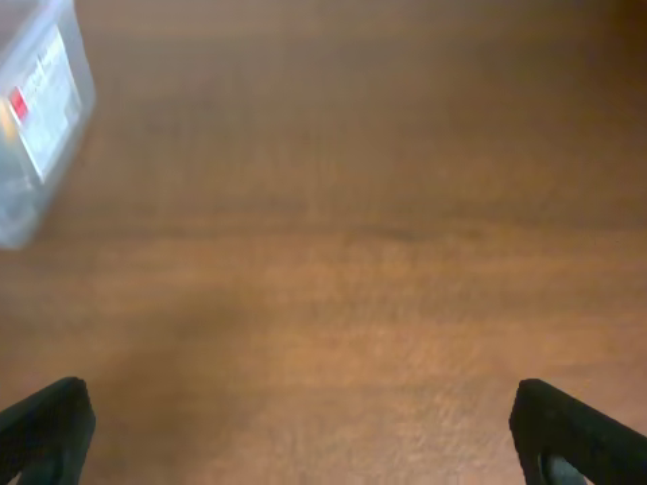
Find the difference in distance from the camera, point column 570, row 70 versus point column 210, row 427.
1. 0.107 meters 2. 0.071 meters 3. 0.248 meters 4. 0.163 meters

3.

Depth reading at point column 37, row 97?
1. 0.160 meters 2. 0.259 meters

2.

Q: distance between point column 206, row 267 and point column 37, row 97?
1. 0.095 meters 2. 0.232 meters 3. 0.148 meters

3.

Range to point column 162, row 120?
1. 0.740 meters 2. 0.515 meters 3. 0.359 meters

3.

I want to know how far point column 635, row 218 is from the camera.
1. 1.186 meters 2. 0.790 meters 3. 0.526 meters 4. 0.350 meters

4.

